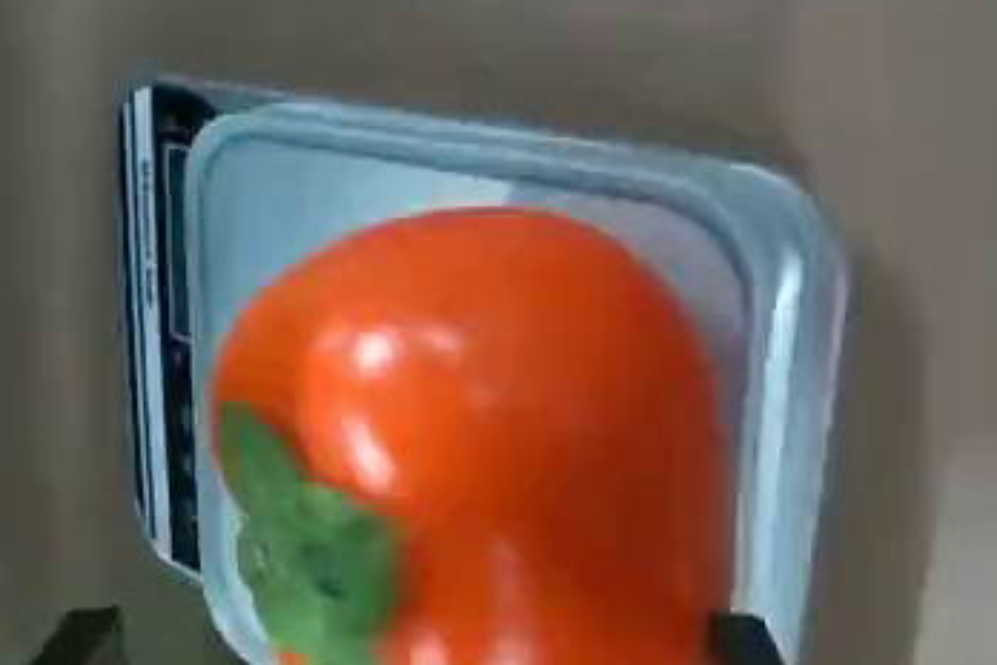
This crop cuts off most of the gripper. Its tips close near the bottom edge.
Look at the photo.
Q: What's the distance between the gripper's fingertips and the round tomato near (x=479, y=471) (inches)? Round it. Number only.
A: 1
